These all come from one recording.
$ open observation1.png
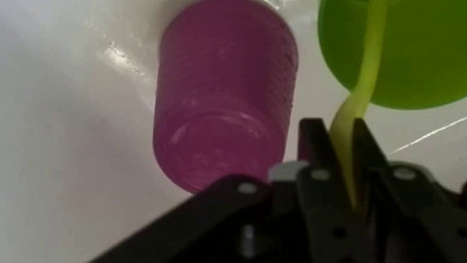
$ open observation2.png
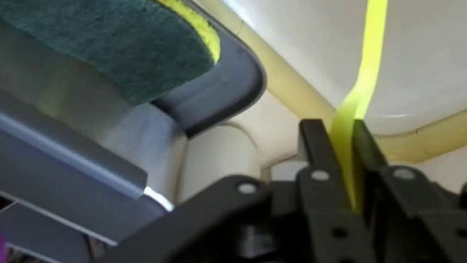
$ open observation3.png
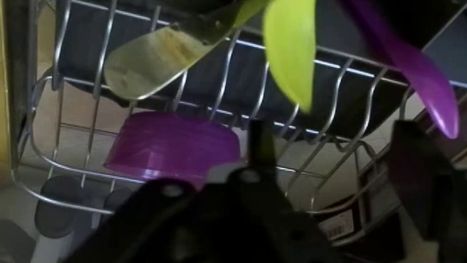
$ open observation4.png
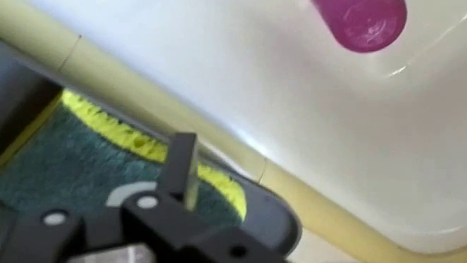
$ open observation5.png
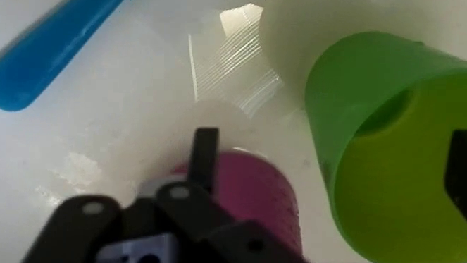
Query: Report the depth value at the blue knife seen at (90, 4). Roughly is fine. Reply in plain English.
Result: Roughly 0.21m from the viewpoint.
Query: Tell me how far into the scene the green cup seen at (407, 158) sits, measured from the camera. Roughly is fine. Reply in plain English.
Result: The depth is 0.23m.
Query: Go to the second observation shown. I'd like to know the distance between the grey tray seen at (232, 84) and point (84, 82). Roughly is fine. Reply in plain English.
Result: That's roughly 0.10m.
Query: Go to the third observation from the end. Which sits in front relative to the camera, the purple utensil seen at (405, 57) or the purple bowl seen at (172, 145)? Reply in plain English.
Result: The purple utensil is closest.
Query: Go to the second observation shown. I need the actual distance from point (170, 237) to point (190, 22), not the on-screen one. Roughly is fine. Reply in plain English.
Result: It comes to 0.19m.
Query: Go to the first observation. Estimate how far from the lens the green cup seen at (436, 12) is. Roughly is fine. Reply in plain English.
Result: 0.22m from the camera.
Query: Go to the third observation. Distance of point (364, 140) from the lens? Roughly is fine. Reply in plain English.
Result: I'd estimate 0.48m.
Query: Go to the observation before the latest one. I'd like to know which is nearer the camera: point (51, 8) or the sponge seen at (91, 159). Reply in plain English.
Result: The sponge seen at (91, 159) is in front.
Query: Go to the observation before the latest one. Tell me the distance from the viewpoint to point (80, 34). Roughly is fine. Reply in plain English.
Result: Estimated at 0.31m.
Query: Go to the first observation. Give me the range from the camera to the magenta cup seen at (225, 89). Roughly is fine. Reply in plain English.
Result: 0.21m.
